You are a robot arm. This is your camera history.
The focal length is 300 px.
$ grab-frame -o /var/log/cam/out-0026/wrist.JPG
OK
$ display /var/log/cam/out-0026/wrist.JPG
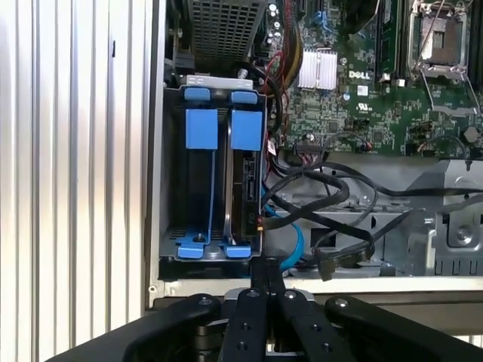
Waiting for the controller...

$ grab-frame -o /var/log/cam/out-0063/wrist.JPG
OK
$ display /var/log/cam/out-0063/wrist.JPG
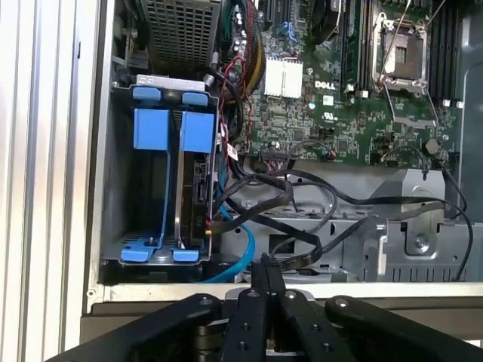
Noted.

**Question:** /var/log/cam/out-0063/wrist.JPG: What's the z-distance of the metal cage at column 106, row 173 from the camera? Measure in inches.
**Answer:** Approx. 7.1 inches.

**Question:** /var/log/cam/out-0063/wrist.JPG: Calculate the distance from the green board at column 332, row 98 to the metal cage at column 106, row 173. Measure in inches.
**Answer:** Approx. 11.0 inches.

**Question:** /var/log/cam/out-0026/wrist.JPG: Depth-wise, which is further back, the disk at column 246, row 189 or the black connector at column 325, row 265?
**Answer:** The disk.

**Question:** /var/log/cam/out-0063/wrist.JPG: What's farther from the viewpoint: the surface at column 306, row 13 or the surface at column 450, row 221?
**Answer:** The surface at column 306, row 13.

